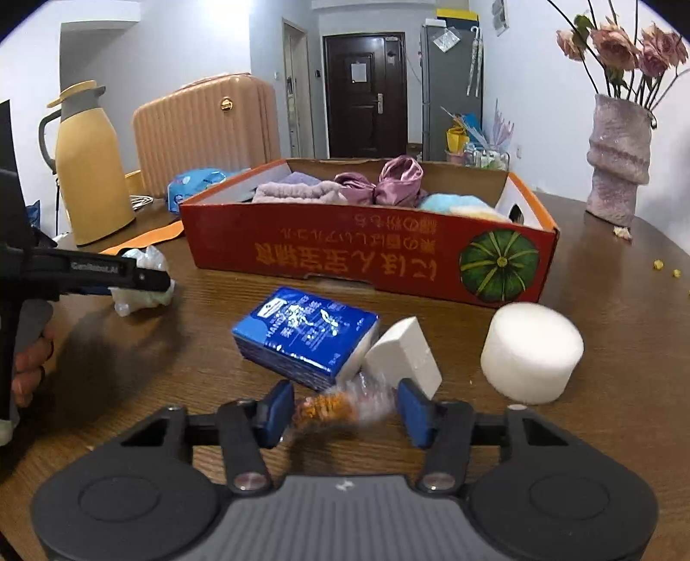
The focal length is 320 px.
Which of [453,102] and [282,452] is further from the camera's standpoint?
[453,102]

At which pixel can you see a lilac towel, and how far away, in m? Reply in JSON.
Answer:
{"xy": [298, 192], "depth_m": 0.325}

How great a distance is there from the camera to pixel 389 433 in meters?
0.152

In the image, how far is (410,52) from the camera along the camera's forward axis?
10.942 feet

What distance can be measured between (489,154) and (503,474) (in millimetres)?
2120

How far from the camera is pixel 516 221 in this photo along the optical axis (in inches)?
11.16

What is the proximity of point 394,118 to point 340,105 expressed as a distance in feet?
2.667

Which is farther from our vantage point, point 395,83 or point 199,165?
point 395,83

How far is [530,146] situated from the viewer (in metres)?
1.326

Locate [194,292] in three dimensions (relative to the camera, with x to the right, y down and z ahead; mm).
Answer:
(-140, -17, 271)

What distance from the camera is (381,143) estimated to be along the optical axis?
13.930ft

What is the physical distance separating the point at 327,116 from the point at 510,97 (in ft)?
10.825

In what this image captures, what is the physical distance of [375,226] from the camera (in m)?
0.222

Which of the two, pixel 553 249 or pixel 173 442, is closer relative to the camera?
pixel 173 442

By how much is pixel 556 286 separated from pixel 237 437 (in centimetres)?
29.4

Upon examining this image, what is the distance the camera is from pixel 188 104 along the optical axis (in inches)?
18.29

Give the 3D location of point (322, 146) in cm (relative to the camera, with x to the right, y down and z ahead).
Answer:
(-34.9, -238.6, 419.7)

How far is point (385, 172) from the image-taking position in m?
0.365

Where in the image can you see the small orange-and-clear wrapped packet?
[341, 404]
